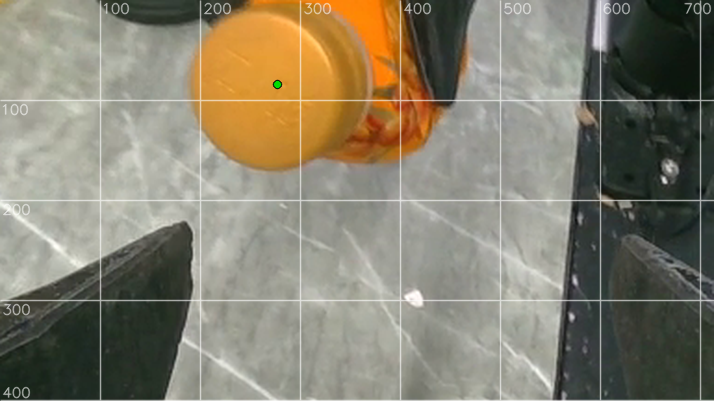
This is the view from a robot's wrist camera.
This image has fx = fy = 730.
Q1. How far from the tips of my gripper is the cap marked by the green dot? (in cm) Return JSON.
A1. {"result_cm": 5.0}

